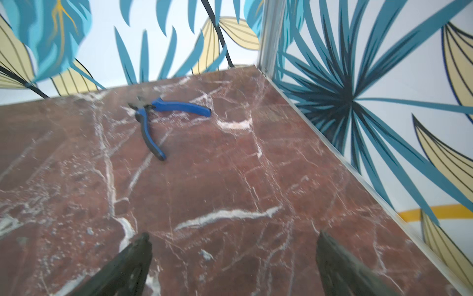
Prompt: What's the offset between my fingertips and the pliers at pixel (178,106), per axis of my own frame? No need to be exact.
Response: Left by 4 inches, then up by 0 inches, then forward by 10 inches

